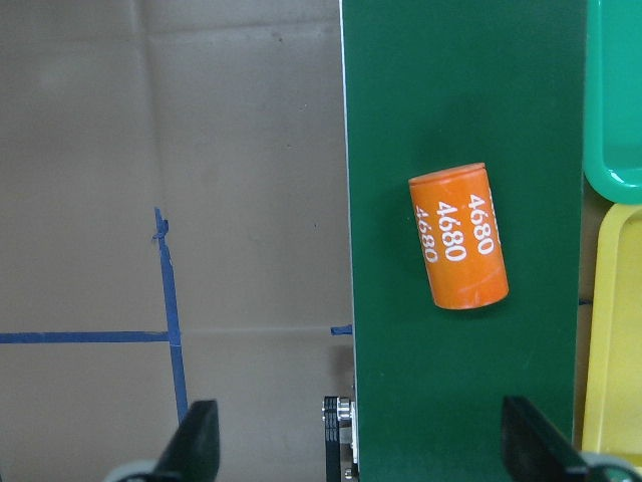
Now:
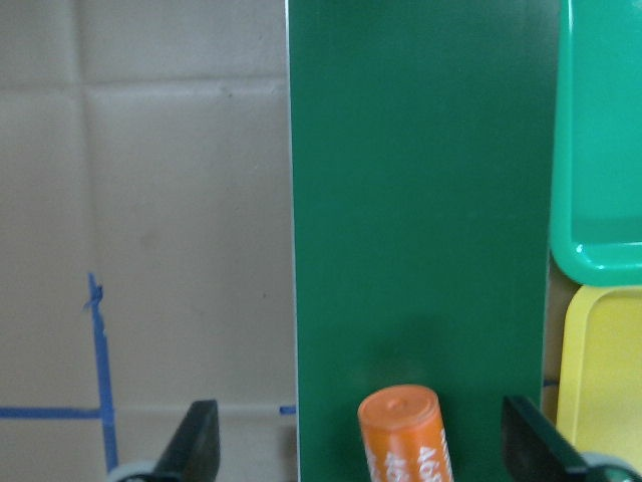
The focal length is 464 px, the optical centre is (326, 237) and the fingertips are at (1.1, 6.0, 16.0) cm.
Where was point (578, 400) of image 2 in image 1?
[611, 316]
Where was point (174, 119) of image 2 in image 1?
[229, 64]
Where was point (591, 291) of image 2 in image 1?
[622, 209]
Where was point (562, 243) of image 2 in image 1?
[595, 164]
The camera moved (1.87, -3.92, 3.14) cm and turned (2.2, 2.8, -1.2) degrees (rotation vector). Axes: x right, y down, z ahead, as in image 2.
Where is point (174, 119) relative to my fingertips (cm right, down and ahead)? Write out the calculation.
In image 1: (229, 64)
Lens distortion: small
Without the rotation = (229, 64) rotated by (-2.2, -2.8, 1.2) degrees = (210, 80)
Disparity in y = 80 - 119 = -39 px
Pixels from centre = 80 - 237 = -157 px
Depth = (focal length · move down - pixels from centre · move ahead) / disparity = (464 · (-3.92) - (-157) · 3.14) / (-39) = (-1818.88 - (-492.98)) / (-39) = -1325.9 / (-39) = 34.0 cm
Right of the camera = (x - centre x) · depth / focal length = (174 - 326) · 34.0 / 464 = -11.1 cm
Down from the camera = (y - centre y) · depth / focal length = (119 - 237) · 34.0 / 464 = -8.6 cm
From the fingertips = (right, down, depth) - fingertips = (-11.1, -8.6, 34.0) - (1.1, 6.0, 16.0) = (-12.2, -14.6, 18.0) cm
Is that point where the fingertips would close? no
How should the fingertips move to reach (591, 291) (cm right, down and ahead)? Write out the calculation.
In image 1: (622, 209)
Lens distortion: small
Without the rotation = (622, 209) rotated by (-2.2, -2.8, 1.2) degrees = (591, 233)
Disparity in y = 233 - 291 = -58 px
Pixels from centre = 233 - 237 = -4 px
Depth = (focal length · move down - pixels from centre · move ahead) / disparity = (464 · (-3.92) - (-4) · 3.14) / (-58) = (-1818.88 - (-12.56)) / (-58) = -1806.32 / (-58) = 31.1 cm
Right of the camera = (x - centre x) · depth / focal length = (591 - 326) · 31.1 / 464 = 17.8 cm
Down from the camera = (y - centre y) · depth / focal length = (291 - 237) · 31.1 / 464 = 3.6 cm
From the fingertips = (right, down, depth) - fingertips = (17.8, 3.6, 31.1) - (1.1, 6.0, 16.0) = (16.7, -2.4, 15.1) cm
Is that point where the fingertips would close? no
